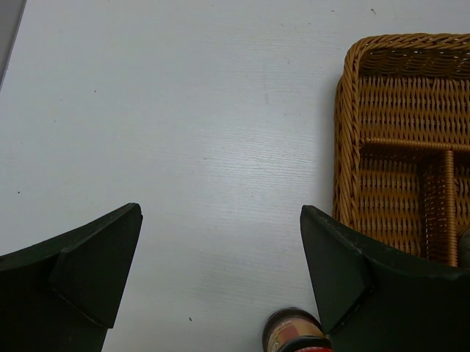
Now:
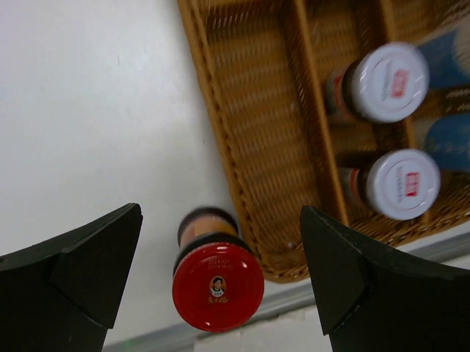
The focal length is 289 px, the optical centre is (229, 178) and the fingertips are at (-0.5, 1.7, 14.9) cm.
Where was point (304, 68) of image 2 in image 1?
[440, 214]
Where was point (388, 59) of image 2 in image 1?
out of view
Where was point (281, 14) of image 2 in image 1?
[424, 163]
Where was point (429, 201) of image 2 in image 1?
out of view
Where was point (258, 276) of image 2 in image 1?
out of view
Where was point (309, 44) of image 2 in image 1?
[453, 188]
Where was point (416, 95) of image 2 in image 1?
out of view
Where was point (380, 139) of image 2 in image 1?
out of view
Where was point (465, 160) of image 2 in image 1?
out of view
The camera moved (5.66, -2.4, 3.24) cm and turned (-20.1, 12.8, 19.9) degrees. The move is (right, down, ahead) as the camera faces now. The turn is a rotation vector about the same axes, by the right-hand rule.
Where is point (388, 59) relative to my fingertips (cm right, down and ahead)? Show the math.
Match in image 1: out of view, so can't triangulate
Depth ≈ 23.1 cm
Right of the camera ≈ 12.8 cm
Down from the camera ≈ -9.7 cm
Offset = (right, down, depth) − fingertips = (12.8, -9.7, 23.1) − (-0.5, 1.7, 14.9) = (13.3, -11.4, 8.2) cm
Is that point where the fingertips would close? no
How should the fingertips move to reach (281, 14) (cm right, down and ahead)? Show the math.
Match in image 1: (424, 163)
Lens distortion: small
Without the rotation = (424, 163) rotated by (20.1, -12.8, -19.9) degrees = (325, 7)
Shift in x = 325 − 281 = 44 px
Pixels from centre = 325 − 229 = 96 px
Depth = (focal length × move right − pixels from centre × move ahead) ÷ shift = (289 × 5.66 − 96 × 3.24) ÷ 44 = (1635.74 − 311.04) ÷ 44 = 1324.7 ÷ 44 = 30.1 cm
Right of the camera ≈ 5.5 cm
Down from the camera ≈ -17.3 cm
Offset = (right, down, depth) − fingertips = (5.5, -17.3, 30.1) − (-0.5, 1.7, 14.9) = (6.0, -19.0, 15.2) cm
Is that point where the fingertips would close? no
